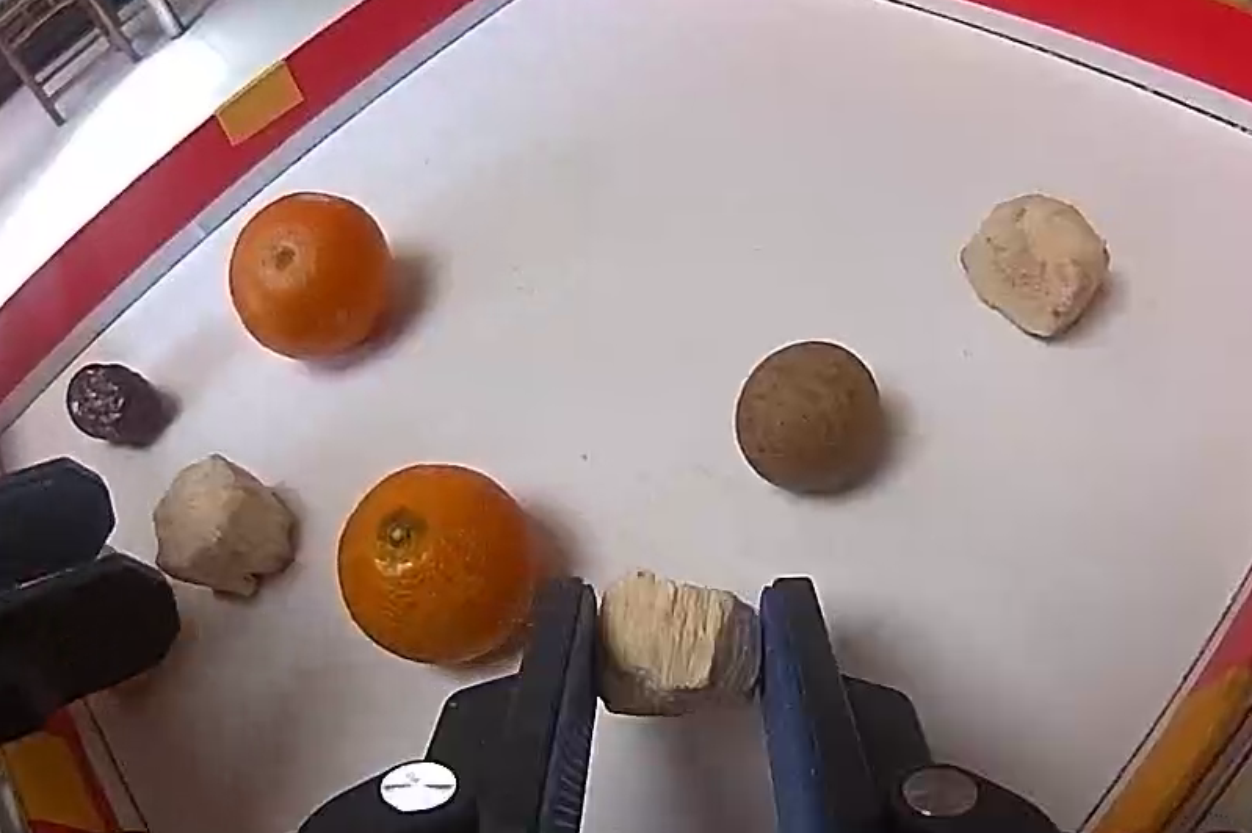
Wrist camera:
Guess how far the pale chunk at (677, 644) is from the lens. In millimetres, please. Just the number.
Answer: 110
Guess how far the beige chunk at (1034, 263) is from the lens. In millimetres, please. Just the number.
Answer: 153
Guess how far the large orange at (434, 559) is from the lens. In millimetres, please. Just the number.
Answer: 133
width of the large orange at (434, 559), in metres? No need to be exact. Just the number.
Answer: 0.03
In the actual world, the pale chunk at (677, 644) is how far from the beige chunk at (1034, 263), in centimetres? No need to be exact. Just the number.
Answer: 9
